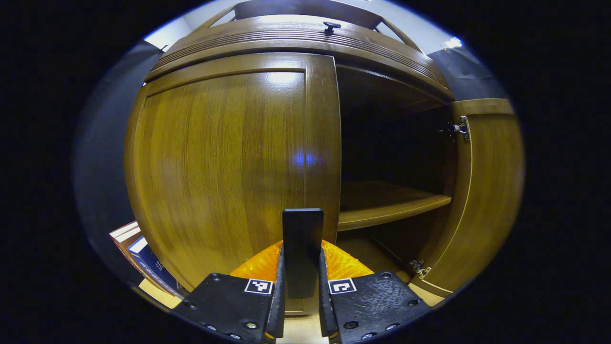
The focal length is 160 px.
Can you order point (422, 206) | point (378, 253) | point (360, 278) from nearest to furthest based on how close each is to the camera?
point (360, 278) → point (422, 206) → point (378, 253)

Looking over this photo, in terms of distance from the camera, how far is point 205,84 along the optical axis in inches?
3.98

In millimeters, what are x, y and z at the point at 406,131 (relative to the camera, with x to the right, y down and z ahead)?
(264, -124, 316)

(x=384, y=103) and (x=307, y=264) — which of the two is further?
(x=384, y=103)

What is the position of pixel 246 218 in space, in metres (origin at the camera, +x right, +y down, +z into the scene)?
(-0.055, 0.048, 0.132)

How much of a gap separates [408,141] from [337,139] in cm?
30.2

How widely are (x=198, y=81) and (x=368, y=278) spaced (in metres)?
0.23

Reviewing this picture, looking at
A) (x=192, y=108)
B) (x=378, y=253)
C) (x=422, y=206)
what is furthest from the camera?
(x=378, y=253)

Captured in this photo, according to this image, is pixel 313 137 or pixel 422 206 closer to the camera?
pixel 313 137

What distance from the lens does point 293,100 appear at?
12.0 centimetres

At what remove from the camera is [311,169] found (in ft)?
0.44

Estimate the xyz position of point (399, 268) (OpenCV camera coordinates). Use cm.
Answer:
(28.1, 31.6, 30.2)

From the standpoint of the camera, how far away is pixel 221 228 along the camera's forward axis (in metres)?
0.13

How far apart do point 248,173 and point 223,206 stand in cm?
4.4

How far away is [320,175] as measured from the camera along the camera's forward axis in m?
0.14

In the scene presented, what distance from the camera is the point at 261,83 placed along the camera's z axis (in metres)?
0.11

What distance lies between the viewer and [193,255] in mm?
128

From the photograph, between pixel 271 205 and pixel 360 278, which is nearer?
pixel 360 278

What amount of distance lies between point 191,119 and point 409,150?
43.0 centimetres

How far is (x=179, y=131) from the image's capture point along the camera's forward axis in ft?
0.35

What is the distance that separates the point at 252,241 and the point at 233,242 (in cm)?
2.2

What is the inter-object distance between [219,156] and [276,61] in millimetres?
117

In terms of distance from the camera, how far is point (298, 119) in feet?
0.41
